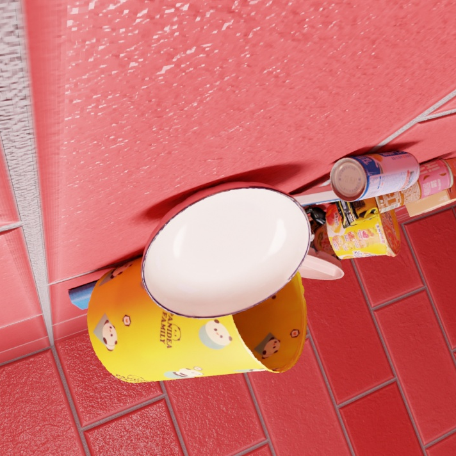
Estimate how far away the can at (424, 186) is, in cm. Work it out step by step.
Edge pixels: (375, 199), (451, 171)
Physical size ≈ 14.0 cm
Apparent size = √((451 − 375)² + (199 − 171)²) = 81 px
Focal length ≈ 590 px
Distance = focal length × physical size ÷ apparent size = 590 × 14.0 ÷ 81 = 102.0 cm
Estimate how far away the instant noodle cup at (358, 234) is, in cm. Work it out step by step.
Edge pixels: (326, 231), (400, 231)
Physical size ≈ 13.9 cm
Apparent size = 400 − 326 = 74 px
Distance = focal length × physical size ÷ apparent size = 590 × 13.9 ÷ 74 = 110.8 cm
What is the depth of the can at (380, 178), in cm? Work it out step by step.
Edge pixels: (330, 181), (419, 169)
Physical size ≈ 11.4 cm
Apparent size = √((419 − 330)² + (181 − 169)²) = 90 px
Distance = focal length × physical size ÷ apparent size = 590 × 11.4 ÷ 90 = 74.7 cm
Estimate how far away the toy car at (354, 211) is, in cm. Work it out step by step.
Edge pixels: (339, 215), (376, 202)
Physical size ≈ 5.9 cm
Apparent size = √((376 − 339)² + (215 − 202)²) = 39 px
Distance = focal length × physical size ÷ apparent size = 590 × 5.9 ÷ 39 = 89.3 cm
